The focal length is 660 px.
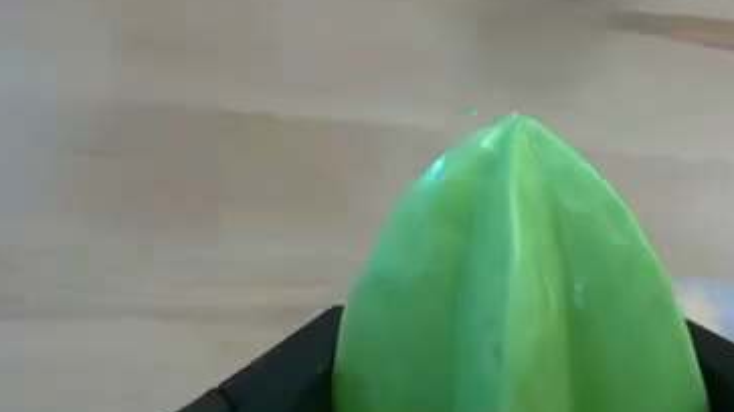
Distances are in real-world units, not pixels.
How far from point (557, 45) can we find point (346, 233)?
102mm

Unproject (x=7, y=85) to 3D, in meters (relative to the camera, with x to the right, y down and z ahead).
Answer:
(-0.102, -0.034, 0.203)

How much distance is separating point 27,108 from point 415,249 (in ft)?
0.533

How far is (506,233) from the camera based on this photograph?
3.09 inches

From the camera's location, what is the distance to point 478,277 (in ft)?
0.261

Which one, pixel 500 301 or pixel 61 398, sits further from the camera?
pixel 61 398

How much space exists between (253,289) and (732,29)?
0.211 meters

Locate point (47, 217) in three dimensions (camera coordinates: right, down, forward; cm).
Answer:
(-9.5, 0.4, 21.0)

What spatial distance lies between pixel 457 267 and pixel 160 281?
0.159 m

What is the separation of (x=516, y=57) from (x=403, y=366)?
17.4 cm

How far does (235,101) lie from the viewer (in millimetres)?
215

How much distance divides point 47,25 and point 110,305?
86mm

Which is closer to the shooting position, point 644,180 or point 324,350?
point 324,350

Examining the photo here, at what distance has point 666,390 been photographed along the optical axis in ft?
0.245

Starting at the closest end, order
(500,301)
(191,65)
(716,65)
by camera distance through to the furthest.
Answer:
(500,301)
(191,65)
(716,65)

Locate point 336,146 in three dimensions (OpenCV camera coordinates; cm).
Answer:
(-0.9, -2.0, 22.4)

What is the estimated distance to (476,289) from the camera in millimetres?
79

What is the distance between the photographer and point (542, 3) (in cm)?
23.0

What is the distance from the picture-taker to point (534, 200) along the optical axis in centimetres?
8.0

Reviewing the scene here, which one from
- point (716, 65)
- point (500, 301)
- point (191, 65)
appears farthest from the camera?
point (716, 65)

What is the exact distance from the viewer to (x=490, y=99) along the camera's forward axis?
0.761 feet

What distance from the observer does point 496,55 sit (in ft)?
0.754

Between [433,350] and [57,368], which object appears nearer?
[433,350]
